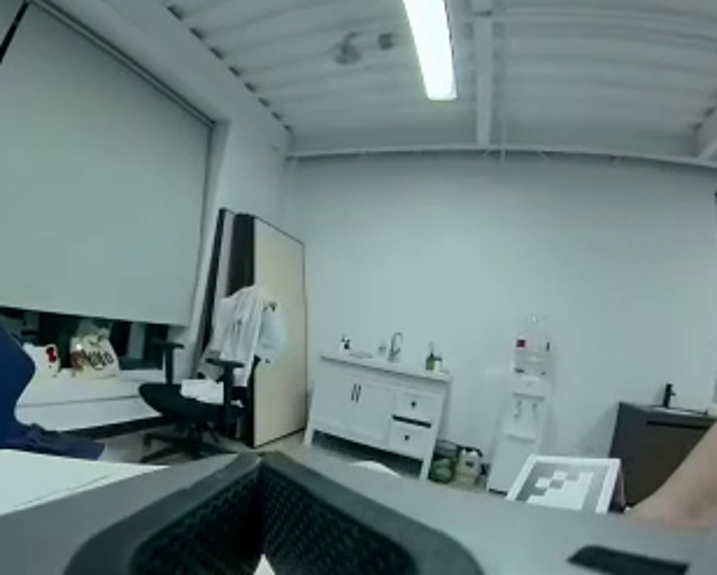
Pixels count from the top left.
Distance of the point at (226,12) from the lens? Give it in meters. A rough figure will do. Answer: I'd say 1.97 m.
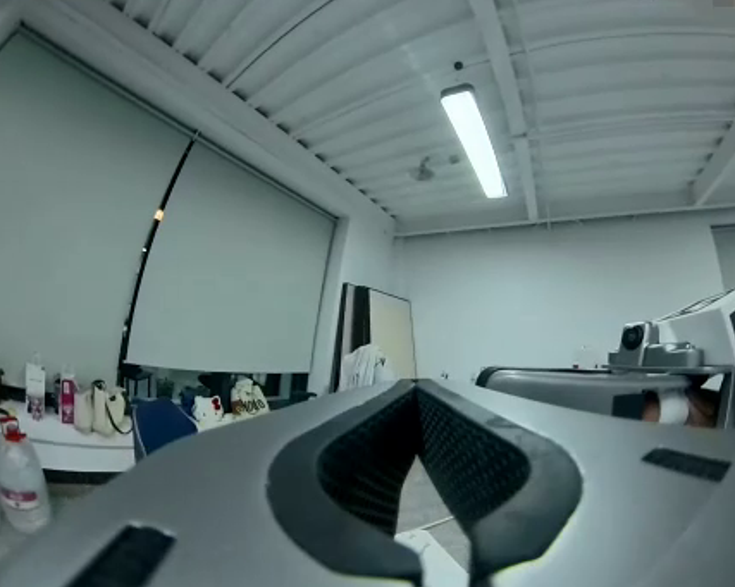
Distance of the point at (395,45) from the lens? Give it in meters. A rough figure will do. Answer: I'd say 1.20 m.
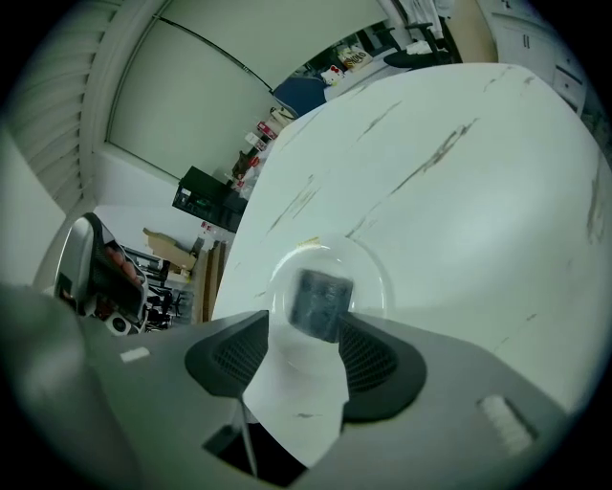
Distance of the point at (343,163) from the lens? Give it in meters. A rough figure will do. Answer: I'd say 0.20 m.
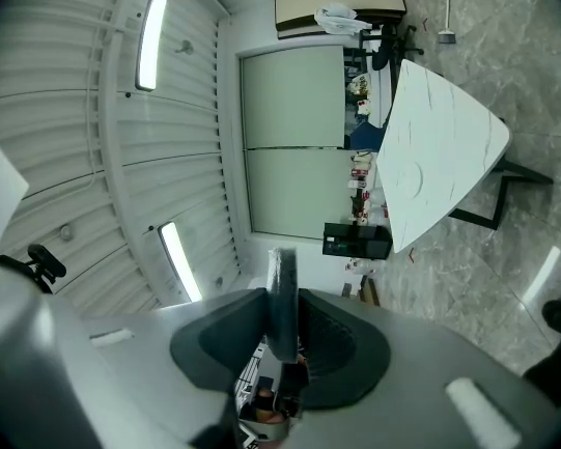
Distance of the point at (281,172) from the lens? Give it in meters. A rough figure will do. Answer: I'd say 2.92 m.
